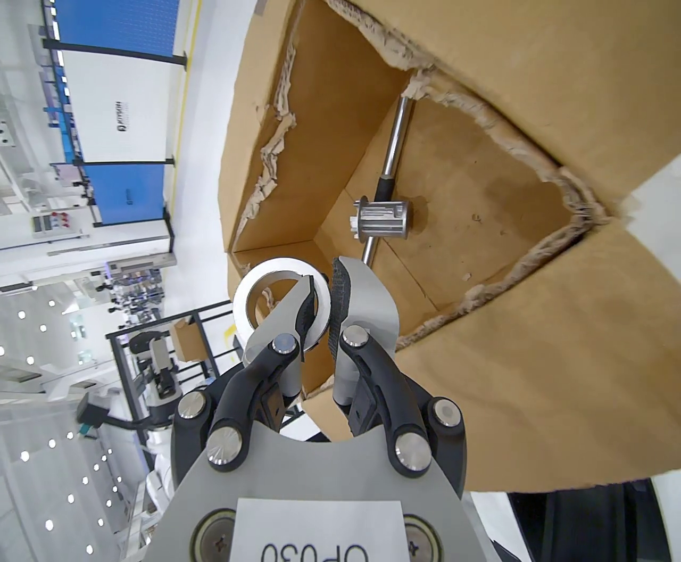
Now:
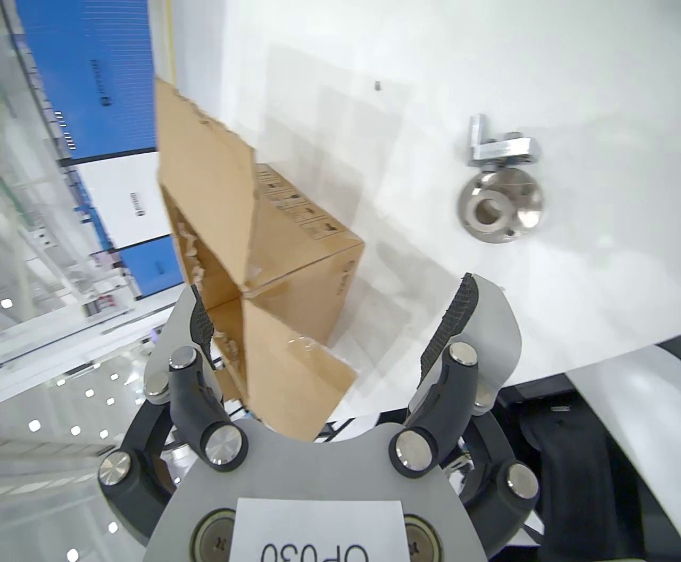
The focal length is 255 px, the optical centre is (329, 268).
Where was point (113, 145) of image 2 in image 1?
[110, 40]
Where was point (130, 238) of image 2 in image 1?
[102, 155]
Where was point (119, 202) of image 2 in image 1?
[100, 109]
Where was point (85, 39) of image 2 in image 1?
out of view
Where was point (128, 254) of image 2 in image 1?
[95, 172]
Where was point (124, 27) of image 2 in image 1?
out of view
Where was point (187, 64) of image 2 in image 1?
out of view
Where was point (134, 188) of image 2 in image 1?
[122, 96]
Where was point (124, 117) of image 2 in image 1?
[133, 13]
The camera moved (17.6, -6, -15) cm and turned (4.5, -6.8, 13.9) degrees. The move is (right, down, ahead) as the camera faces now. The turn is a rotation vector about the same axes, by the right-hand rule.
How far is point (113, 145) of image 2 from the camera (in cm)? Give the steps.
In image 1: (110, 40)
Lens distortion: too large to triangulate
Depth ~ 245.1 cm
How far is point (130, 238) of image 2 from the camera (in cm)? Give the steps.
In image 1: (102, 155)
Lens distortion: too large to triangulate
Depth ~ 340.6 cm
